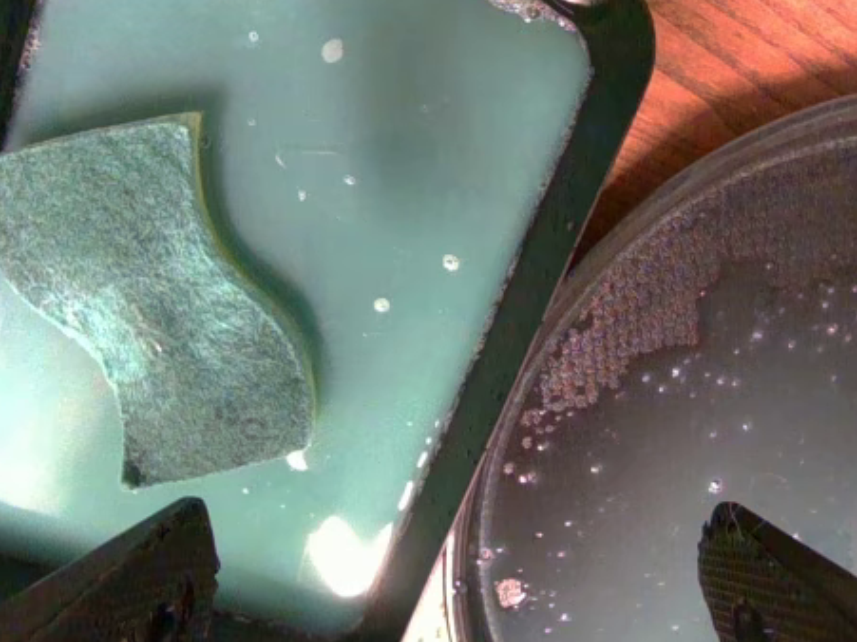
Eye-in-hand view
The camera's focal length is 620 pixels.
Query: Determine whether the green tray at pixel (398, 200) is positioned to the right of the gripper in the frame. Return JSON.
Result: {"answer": false}
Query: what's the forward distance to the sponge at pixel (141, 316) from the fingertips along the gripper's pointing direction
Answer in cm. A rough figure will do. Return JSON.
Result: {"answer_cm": 10}
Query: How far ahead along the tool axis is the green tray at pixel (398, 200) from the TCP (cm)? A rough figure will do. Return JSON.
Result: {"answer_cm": 14}
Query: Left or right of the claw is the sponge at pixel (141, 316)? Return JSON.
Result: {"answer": "left"}
